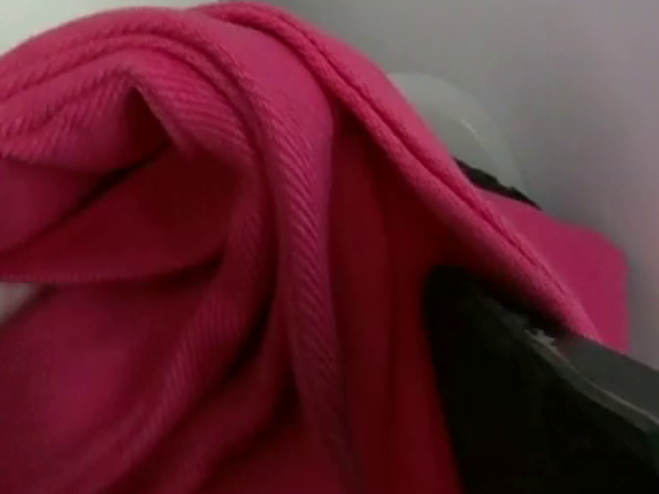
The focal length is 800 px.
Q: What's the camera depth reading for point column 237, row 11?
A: about 11.8 centimetres
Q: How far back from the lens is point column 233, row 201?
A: about 11.8 centimetres
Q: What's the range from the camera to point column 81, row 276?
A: about 13.7 centimetres
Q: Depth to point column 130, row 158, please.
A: about 13.1 centimetres
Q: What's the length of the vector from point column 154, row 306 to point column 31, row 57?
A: about 4.6 centimetres
